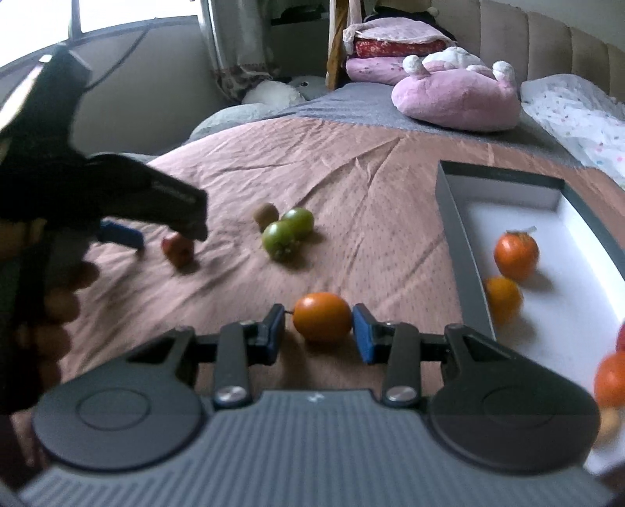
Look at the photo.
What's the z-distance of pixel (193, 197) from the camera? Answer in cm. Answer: 17.2
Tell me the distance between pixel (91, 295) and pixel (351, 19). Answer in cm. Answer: 151.4
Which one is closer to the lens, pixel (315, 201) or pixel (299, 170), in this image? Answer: pixel (315, 201)
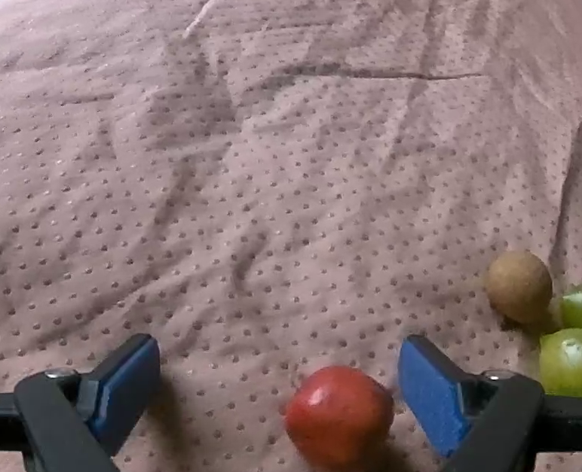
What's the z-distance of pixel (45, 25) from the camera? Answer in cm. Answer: 25.6
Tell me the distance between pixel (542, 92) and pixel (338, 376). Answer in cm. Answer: 22.6
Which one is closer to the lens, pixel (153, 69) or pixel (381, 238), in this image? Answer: pixel (381, 238)
